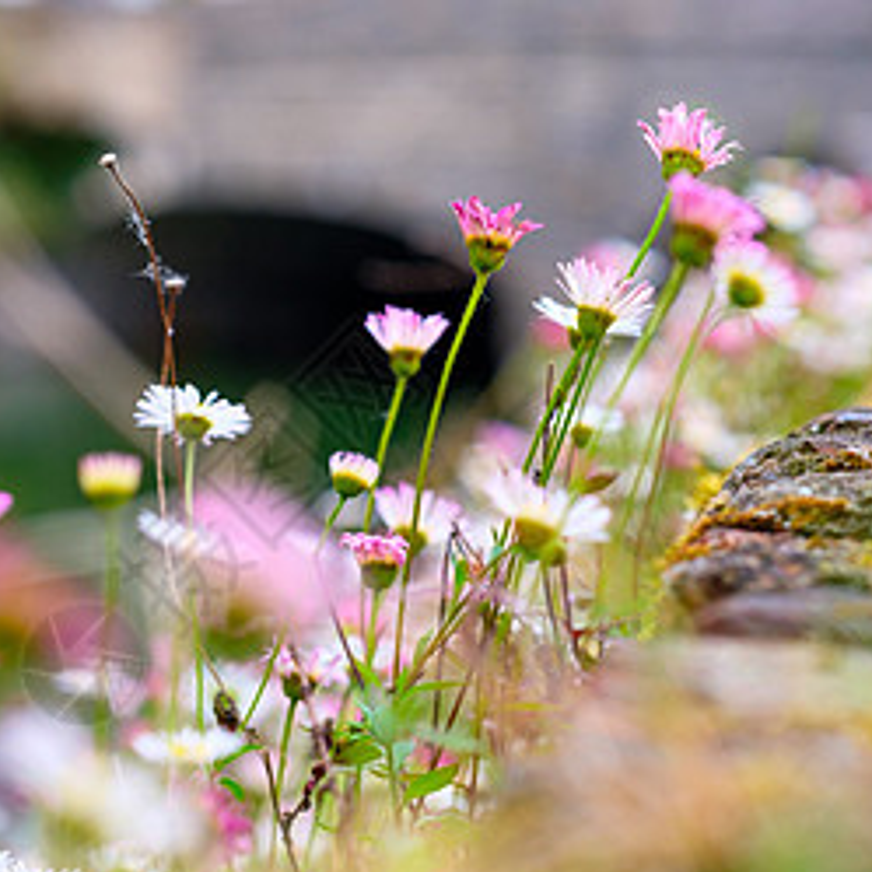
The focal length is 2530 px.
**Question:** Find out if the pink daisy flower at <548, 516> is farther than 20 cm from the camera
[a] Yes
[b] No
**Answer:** [a] Yes

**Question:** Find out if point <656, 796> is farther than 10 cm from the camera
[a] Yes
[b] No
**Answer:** [a] Yes

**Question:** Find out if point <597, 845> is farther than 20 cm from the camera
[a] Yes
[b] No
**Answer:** [a] Yes

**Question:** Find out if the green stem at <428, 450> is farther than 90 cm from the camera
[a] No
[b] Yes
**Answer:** [a] No

